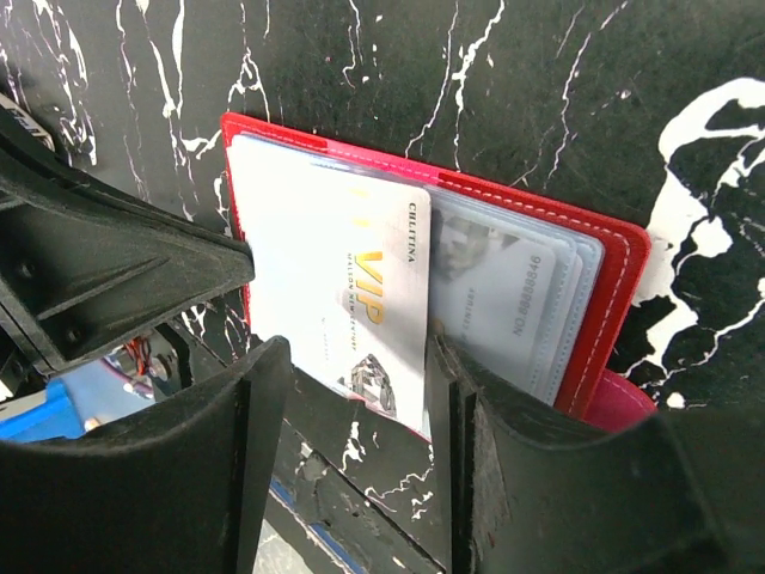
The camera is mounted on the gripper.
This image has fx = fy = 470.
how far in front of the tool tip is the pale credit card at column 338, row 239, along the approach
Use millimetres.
34 millimetres

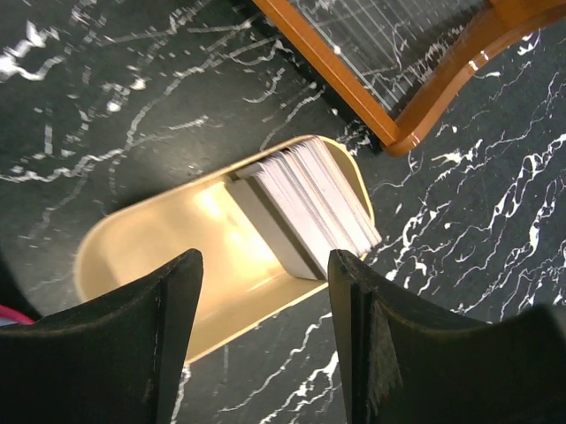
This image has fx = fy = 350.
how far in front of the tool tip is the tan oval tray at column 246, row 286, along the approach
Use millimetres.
43 millimetres

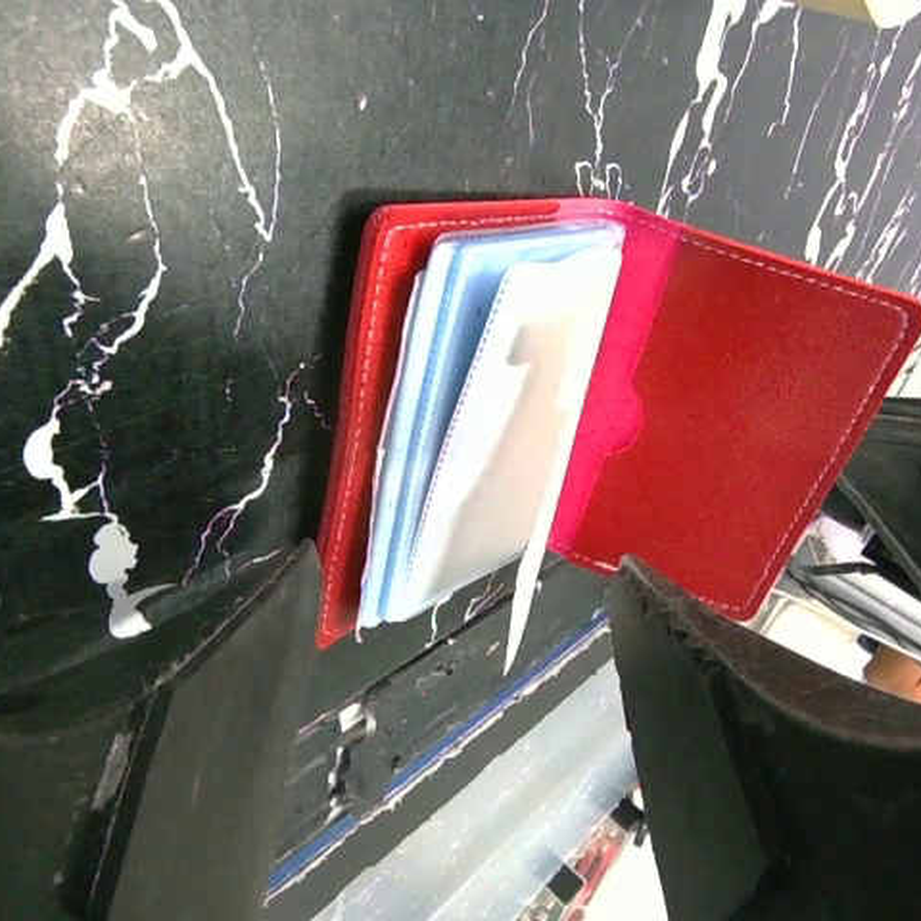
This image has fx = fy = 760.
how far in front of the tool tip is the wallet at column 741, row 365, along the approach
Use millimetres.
59 millimetres

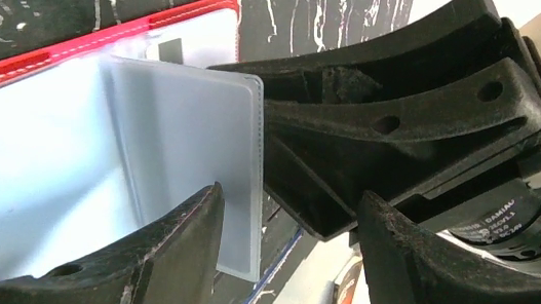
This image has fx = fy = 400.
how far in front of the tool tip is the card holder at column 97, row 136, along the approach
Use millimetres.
11 millimetres

